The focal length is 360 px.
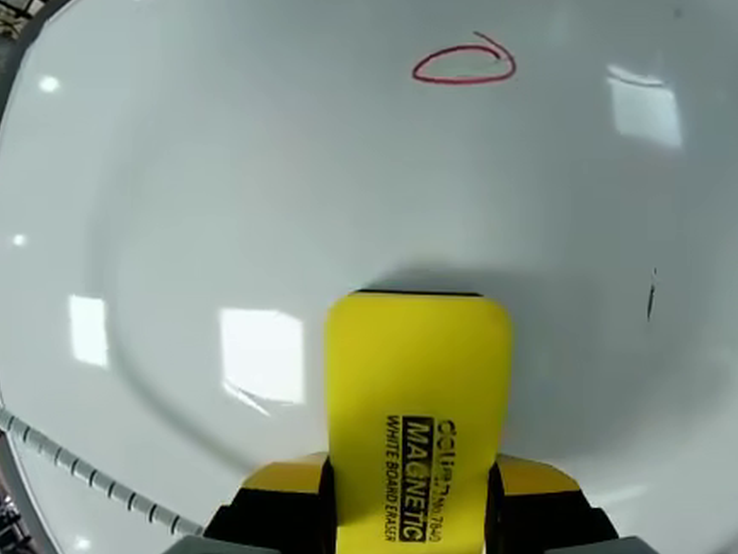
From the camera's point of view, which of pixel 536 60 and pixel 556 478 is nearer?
pixel 556 478

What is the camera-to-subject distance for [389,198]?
117 mm

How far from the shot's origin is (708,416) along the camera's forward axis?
9.6 cm

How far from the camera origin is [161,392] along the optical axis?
5.30 inches

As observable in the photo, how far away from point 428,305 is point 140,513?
0.21 meters

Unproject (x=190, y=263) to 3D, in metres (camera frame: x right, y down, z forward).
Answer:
(-0.071, -0.006, 0.130)

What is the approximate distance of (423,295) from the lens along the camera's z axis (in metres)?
0.09

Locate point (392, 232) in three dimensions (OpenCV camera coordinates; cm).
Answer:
(0.8, -1.5, 11.7)

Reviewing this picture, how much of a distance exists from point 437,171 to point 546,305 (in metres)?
0.06

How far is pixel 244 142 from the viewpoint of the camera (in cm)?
12.6

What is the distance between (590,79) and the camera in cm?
10.4

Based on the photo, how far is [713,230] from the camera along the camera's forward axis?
96 mm

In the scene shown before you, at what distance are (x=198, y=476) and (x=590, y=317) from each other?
0.18 m

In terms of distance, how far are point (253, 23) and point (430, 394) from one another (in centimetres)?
16.4

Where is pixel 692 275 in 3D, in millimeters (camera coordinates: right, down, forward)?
(126, -4, 99)

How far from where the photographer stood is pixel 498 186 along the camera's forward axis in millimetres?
112

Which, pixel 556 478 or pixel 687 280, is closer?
pixel 556 478

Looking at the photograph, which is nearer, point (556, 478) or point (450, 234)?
point (556, 478)

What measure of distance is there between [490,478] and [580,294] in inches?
2.72

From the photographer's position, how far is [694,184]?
0.10m
